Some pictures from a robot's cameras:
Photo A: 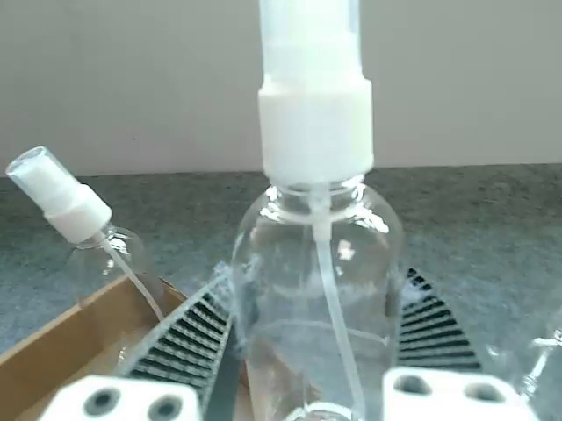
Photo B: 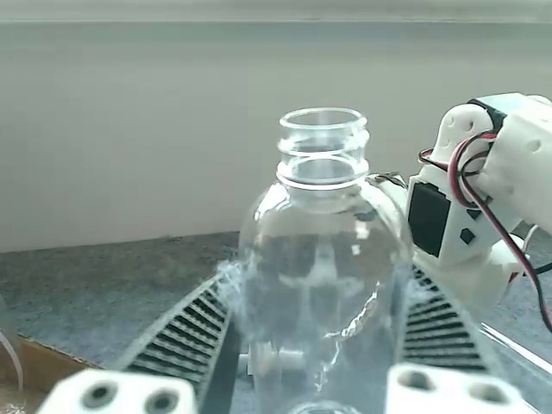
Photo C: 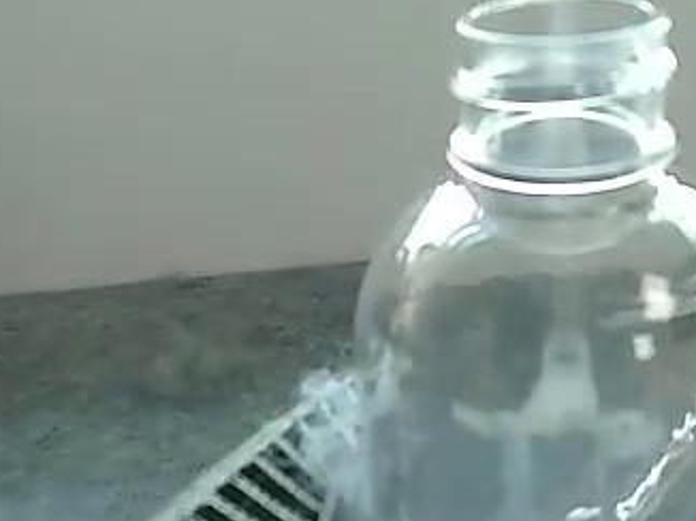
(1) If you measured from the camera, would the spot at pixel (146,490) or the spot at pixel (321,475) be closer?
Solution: spot at pixel (321,475)
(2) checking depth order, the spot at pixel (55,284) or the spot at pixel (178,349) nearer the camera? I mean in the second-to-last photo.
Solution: spot at pixel (178,349)
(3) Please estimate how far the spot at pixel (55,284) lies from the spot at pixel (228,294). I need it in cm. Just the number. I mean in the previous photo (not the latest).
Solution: 34.7
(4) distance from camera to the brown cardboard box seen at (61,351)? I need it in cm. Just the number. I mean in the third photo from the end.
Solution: 22.7
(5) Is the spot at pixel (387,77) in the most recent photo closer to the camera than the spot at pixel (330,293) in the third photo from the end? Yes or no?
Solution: No
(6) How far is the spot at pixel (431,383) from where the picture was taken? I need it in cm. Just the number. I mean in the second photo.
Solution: 7.5
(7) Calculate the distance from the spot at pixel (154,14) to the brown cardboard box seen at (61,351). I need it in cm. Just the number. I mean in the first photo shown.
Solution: 26.5
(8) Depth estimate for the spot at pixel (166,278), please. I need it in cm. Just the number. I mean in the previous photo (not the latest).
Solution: 39.3
